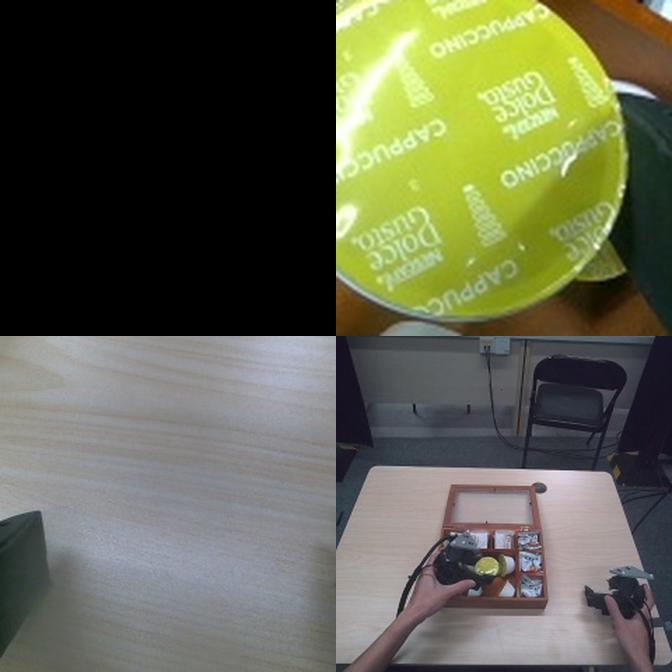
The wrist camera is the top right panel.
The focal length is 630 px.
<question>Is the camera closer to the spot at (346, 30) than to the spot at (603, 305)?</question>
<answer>yes</answer>
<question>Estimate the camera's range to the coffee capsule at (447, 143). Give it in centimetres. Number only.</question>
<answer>8.9</answer>
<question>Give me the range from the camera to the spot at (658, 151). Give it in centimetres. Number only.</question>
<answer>9.0</answer>
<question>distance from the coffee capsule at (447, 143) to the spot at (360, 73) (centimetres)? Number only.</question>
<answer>1.6</answer>
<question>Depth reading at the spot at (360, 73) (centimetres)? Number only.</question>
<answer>8.9</answer>
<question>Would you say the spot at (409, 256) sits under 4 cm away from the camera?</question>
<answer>no</answer>
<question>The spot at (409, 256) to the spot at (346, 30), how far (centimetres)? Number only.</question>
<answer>3.4</answer>
